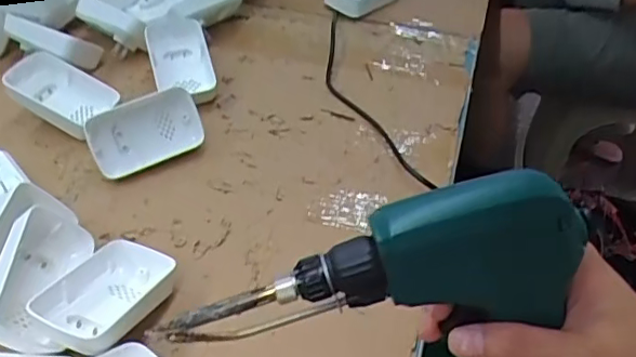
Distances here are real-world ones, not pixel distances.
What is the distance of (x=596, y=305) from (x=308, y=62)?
0.44m

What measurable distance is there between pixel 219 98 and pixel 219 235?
17.4 centimetres

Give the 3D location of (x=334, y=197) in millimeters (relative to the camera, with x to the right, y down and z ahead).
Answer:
(14, 16, 508)

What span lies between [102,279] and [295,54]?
13.73 inches

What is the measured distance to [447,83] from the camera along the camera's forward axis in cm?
65.2

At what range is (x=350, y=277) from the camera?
0.25m

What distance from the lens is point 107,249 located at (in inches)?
17.58

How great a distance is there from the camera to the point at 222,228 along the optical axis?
1.587 feet

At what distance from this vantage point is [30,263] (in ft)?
1.39

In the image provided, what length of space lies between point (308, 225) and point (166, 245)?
0.377 feet

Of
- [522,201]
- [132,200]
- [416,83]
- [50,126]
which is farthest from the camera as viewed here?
[416,83]

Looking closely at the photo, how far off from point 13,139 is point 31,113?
2.9cm

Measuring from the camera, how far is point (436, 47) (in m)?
0.67

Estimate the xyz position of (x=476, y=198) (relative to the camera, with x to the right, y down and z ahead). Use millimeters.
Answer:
(65, 8, 244)

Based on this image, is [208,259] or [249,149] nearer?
[208,259]

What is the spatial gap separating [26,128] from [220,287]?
0.848 feet

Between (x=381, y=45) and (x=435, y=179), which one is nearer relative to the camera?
(x=435, y=179)

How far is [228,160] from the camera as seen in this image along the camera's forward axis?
0.54 m

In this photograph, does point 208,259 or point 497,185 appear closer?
point 497,185

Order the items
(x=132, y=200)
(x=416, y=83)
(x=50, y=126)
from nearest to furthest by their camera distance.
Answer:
(x=132, y=200)
(x=50, y=126)
(x=416, y=83)

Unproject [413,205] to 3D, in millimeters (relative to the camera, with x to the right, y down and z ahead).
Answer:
(40, 11, 249)

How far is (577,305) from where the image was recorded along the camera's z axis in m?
0.29

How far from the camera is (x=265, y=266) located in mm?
457
